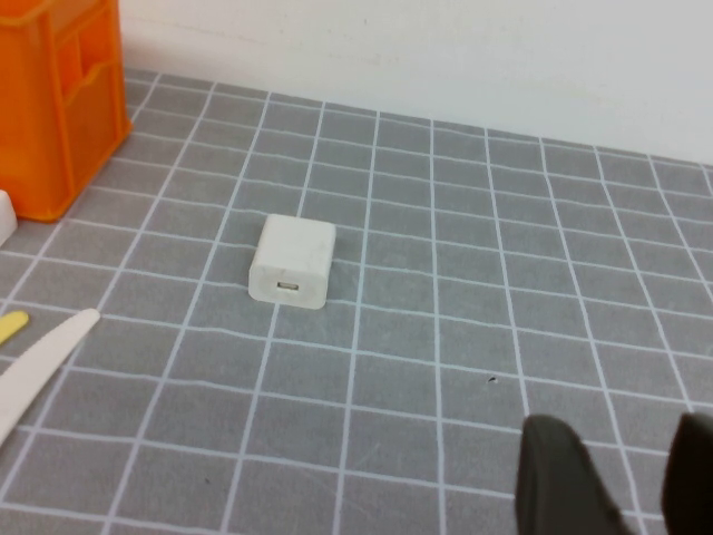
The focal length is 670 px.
<question>Check whether the width of the white block at (293, 262) is under 3 inches. True or false?</question>
<answer>true</answer>
<question>What's the range from the camera to the white block at (293, 262)? Round it. Use a full sentence.</question>
<answer>In this image, the depth of the white block at (293, 262) is roughly 15 inches.</answer>
